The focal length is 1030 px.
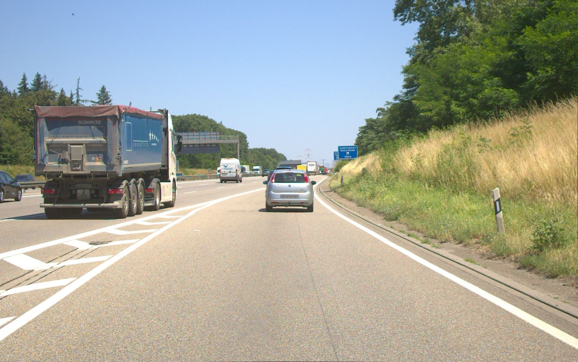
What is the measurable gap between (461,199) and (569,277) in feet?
43.0

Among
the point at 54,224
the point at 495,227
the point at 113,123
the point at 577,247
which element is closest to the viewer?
the point at 577,247

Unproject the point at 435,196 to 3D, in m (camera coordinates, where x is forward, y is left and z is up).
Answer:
(28.26, -4.07, -0.52)

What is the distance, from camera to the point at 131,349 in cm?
841

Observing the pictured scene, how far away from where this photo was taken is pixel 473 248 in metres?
18.0

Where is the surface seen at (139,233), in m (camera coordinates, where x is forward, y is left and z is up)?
(21.14, 3.03, -1.13)

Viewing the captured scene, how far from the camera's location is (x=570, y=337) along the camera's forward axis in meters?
9.06

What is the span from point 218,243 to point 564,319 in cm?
966

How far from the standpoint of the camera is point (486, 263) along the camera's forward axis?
1559cm

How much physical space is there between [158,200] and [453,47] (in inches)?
1065

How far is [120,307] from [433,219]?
1483cm

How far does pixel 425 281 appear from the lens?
13.2 metres

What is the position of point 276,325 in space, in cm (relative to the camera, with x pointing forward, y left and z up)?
(962, 10, -137)

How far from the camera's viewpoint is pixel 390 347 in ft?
27.8

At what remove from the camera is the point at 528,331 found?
936 cm

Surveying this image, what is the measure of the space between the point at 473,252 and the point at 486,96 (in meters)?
29.2

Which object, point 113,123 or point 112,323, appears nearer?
point 112,323

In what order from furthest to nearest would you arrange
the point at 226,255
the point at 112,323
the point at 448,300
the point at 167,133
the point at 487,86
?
the point at 487,86 > the point at 167,133 > the point at 226,255 > the point at 448,300 > the point at 112,323

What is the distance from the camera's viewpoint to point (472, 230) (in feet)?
65.9

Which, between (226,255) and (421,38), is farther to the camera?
(421,38)

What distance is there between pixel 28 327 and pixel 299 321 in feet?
8.26

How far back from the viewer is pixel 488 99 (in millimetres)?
47304
